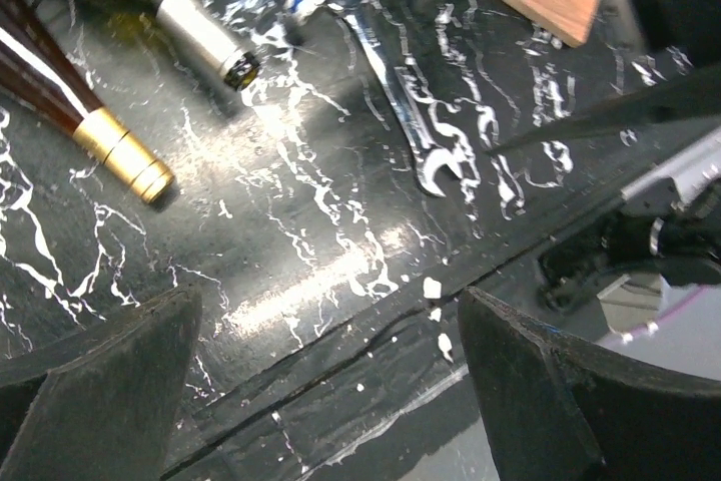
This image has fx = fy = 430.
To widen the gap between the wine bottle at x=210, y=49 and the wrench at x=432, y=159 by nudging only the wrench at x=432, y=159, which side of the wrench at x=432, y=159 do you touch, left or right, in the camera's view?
left

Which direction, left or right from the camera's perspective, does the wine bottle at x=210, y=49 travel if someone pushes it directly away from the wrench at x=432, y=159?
left

